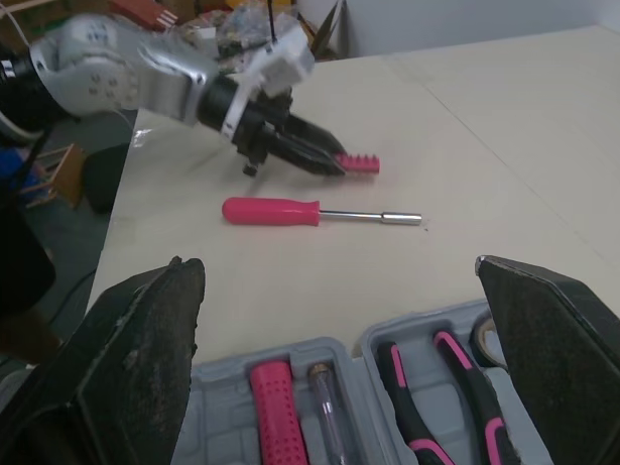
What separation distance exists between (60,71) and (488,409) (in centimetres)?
36.7

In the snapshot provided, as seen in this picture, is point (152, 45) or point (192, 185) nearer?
point (152, 45)

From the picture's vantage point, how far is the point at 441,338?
239 millimetres

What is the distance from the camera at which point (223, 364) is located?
24.1cm

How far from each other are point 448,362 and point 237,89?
0.883ft

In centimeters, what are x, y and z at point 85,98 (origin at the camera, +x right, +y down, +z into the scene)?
(-18.1, -10.8, 31.7)

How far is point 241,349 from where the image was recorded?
0.261 metres

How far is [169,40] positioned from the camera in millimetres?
332

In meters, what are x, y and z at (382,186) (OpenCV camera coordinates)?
(0.071, -0.046, 0.388)

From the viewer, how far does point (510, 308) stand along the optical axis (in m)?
0.087

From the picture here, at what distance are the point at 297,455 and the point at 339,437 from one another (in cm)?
2.4

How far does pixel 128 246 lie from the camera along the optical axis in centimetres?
34.3

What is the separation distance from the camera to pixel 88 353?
0.057 m

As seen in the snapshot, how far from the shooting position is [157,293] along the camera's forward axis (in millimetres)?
73

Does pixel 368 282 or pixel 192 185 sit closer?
pixel 368 282

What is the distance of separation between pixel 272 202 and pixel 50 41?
21.0 cm

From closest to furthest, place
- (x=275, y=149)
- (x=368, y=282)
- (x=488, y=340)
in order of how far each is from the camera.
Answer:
(x=488, y=340) < (x=368, y=282) < (x=275, y=149)

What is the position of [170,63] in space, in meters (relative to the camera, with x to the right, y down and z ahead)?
(-0.113, -0.137, 0.318)

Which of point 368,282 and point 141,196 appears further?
point 141,196

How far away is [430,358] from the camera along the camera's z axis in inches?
9.48

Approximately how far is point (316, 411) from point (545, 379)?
171 millimetres

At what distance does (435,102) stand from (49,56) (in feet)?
1.414

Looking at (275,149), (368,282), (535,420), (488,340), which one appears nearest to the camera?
(535,420)
